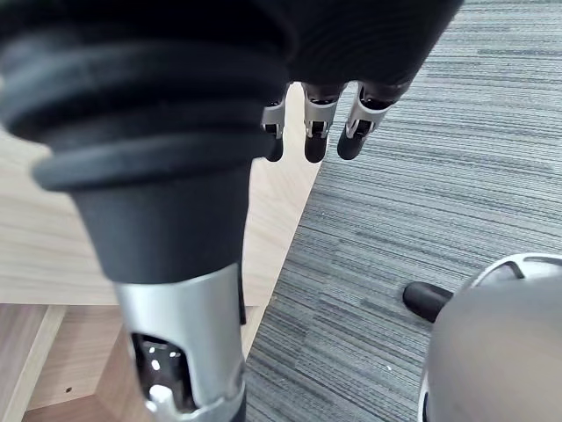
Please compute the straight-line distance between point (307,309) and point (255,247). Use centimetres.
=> 19.8
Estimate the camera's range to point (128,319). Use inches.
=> 2.4
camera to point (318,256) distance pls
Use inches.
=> 24.9
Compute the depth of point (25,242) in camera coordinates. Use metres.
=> 0.200
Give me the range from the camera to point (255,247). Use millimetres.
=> 556
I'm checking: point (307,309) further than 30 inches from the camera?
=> nope
